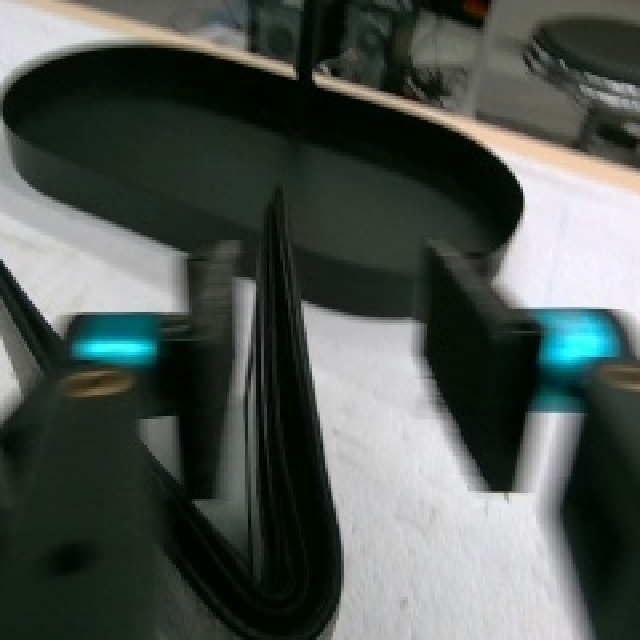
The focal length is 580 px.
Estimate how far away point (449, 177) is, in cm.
34.5
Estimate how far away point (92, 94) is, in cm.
38.1
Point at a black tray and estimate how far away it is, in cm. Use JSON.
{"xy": [161, 134], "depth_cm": 36.3}
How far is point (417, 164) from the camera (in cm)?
35.4
